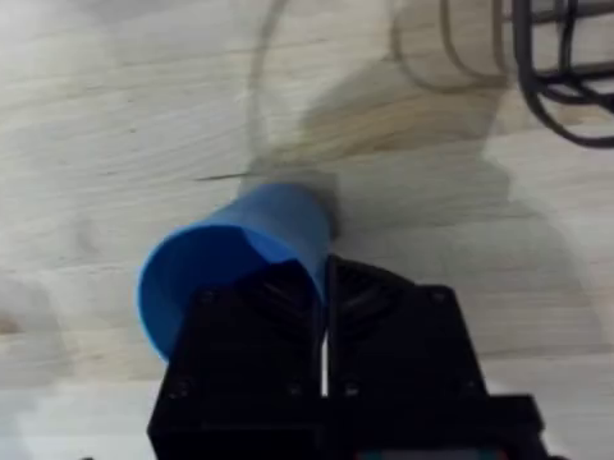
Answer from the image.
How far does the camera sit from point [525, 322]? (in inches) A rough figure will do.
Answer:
11
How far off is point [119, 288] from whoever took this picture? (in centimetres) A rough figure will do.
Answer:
31
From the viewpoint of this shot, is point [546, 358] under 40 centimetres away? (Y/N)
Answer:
Y
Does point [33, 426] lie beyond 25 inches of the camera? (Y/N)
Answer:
N
